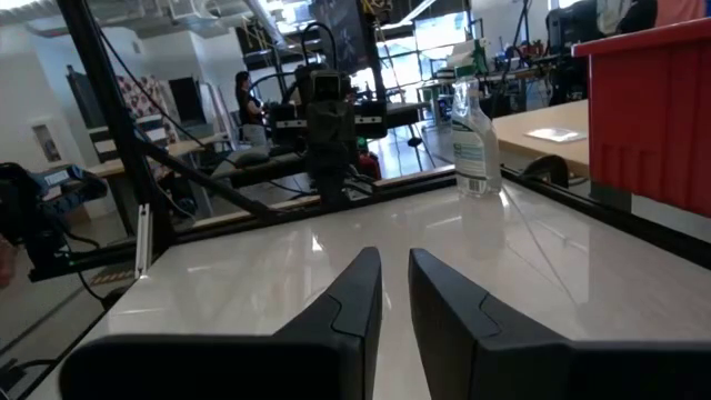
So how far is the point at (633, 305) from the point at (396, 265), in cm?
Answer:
About 26.2 cm.
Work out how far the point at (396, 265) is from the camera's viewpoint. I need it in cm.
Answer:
Around 49.7 cm.
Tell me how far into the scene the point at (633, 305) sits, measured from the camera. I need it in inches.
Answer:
Estimated at 13.3 in.
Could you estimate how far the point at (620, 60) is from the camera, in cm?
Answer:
Around 44.5 cm.
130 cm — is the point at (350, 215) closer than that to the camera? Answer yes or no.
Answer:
yes
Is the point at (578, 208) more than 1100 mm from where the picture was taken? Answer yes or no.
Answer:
no
